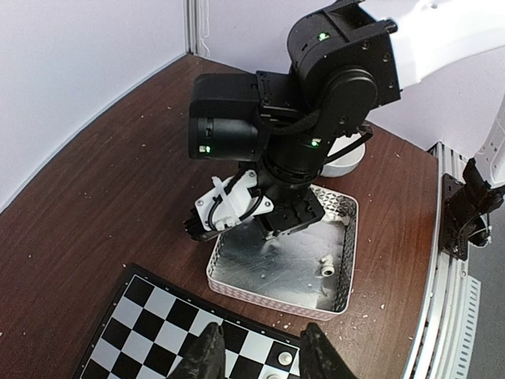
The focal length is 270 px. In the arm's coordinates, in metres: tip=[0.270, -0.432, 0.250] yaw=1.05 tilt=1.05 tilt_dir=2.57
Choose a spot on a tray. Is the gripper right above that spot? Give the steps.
Tray: pixel (274, 274)
Spot straight below the gripper: (242, 354)
Offset right in the image ≈ 0.039 m
Offset up in the image ≈ 0.107 m
Image right, in the arm's axes = (cos(yaw), sin(yaw)) = (cos(1.05), sin(1.05)) = (0.498, 0.867)
Image up, in the arm's axes = (-sin(yaw), cos(yaw)) = (-0.867, 0.498)
Move = offset right · image right + offset up · image up = 0.039 · (0.498, 0.867) + 0.107 · (-0.867, 0.498) = (-0.073, 0.087) m
Target = tip + move = (0.270, -0.432) + (-0.073, 0.087) = (0.197, -0.345) m
Length of the move = √((-0.073)² + 0.087²) = 0.114 m
Lined up (within 0.02 m)? 0.114 ≥ 0.02, so no
